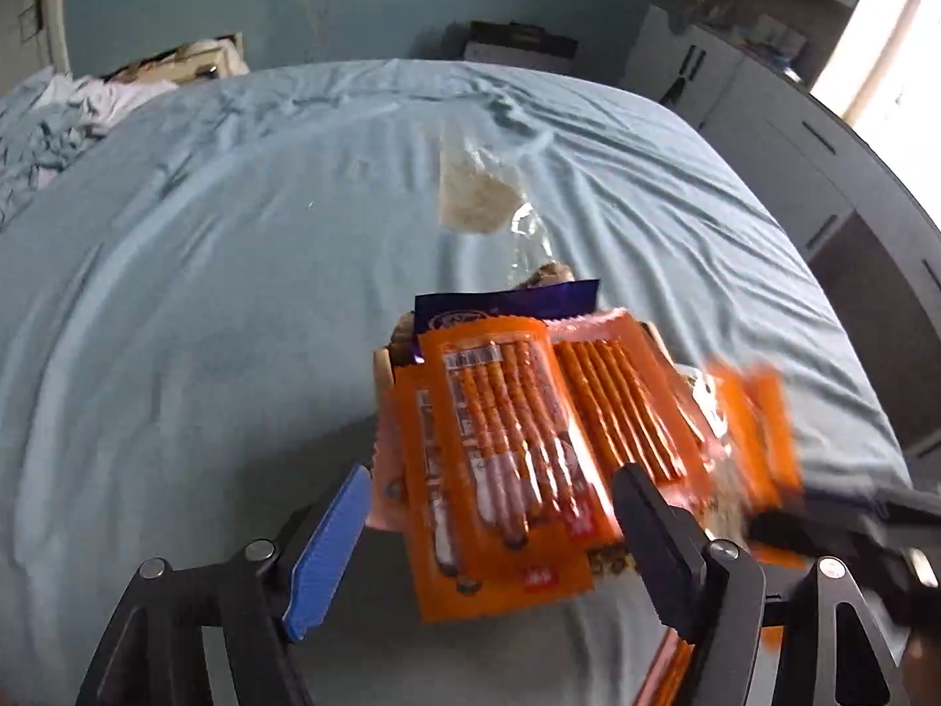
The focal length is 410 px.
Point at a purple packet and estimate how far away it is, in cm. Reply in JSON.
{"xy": [505, 305], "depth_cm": 21.8}
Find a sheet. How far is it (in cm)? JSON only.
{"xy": [169, 305], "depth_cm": 26.4}
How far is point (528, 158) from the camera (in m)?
0.48
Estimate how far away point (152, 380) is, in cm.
22.9
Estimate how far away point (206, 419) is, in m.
0.23
